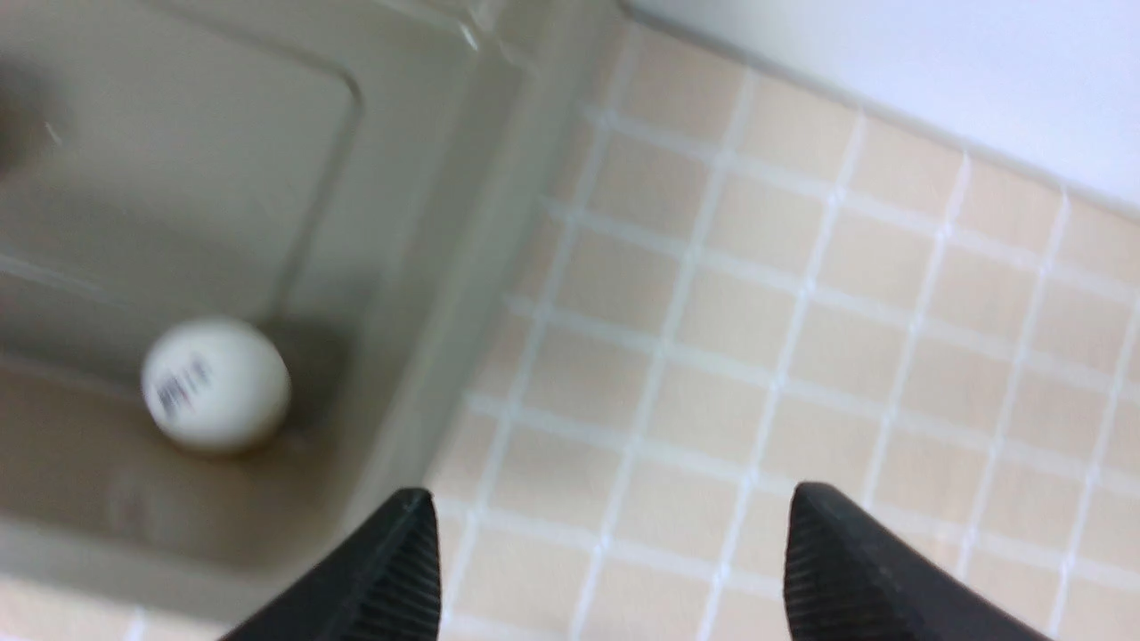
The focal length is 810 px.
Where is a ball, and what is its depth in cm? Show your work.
Position in the image: (215, 377)
Endpoints: (215, 318), (215, 453)
Size in the image = 453 − 318 = 135 px
Actual size ≈ 4.1 cm
Depth = focal length × actual size / size in the image = 810 × 4.1 / 135 = 24.6 cm
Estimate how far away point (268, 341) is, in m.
0.254
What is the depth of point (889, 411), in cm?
31.9
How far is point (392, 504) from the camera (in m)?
0.109
